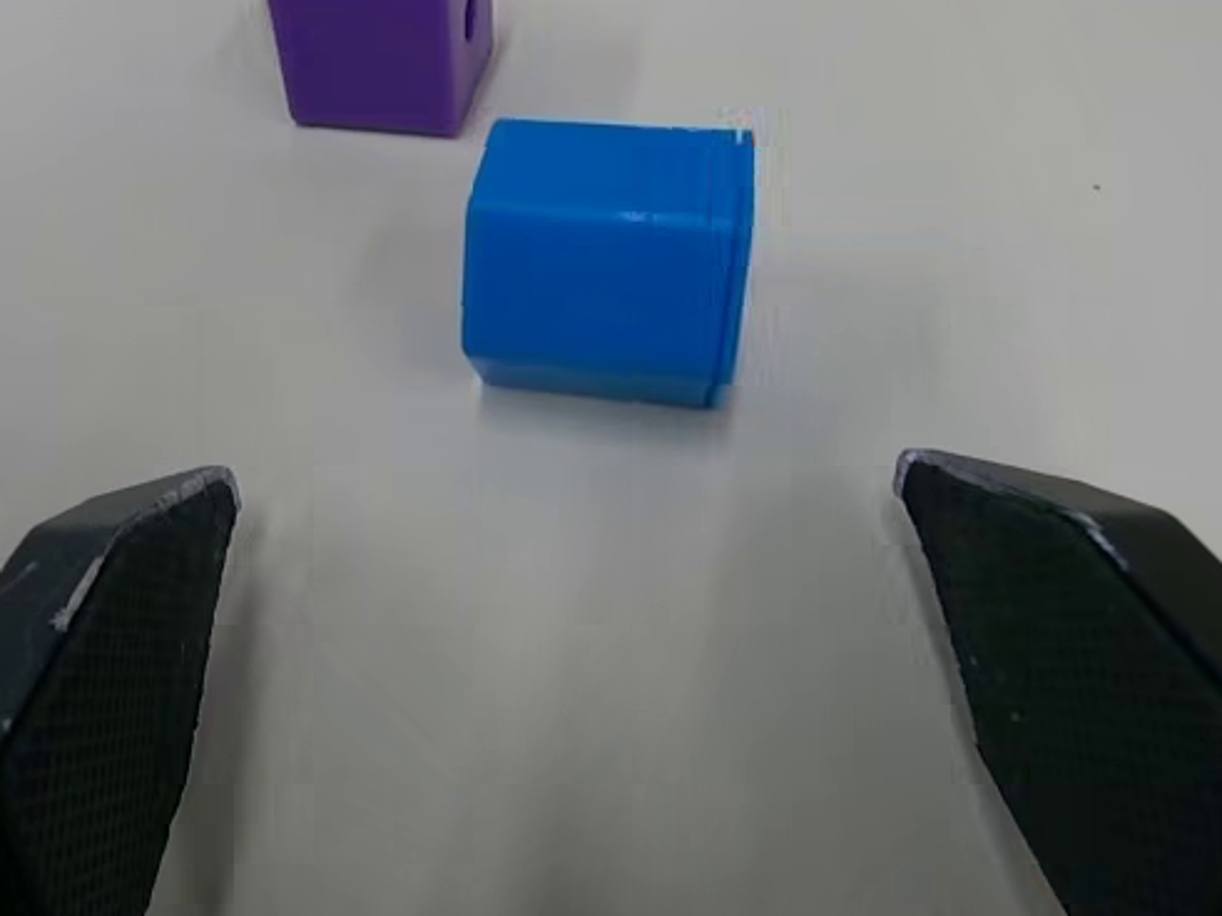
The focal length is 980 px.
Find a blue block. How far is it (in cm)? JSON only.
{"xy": [611, 287], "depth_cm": 10.5}
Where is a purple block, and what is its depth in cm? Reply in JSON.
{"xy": [379, 3], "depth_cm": 14.5}
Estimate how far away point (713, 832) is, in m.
0.09
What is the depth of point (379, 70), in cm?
15.3
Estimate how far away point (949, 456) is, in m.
0.09
